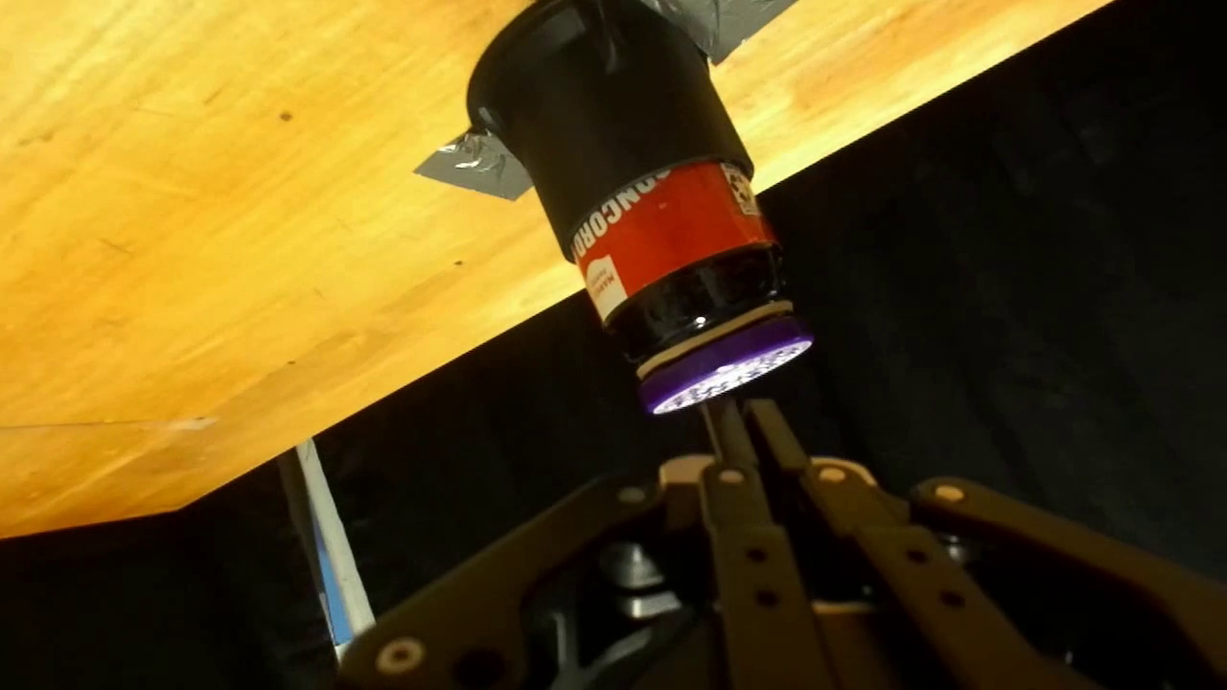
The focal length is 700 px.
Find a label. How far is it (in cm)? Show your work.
Position in the image: (683, 217)
Edges: (580, 269), (751, 191)
Apparent size = √((751 - 580)² + (269 - 191)²) = 188 px
Physical size ≈ 6.8 cm
Distance = focal length × physical size / apparent size = 700 × 6.8 / 188 = 25.3 cm
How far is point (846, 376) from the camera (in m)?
0.726
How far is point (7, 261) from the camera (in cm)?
25.7
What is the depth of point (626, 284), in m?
0.242
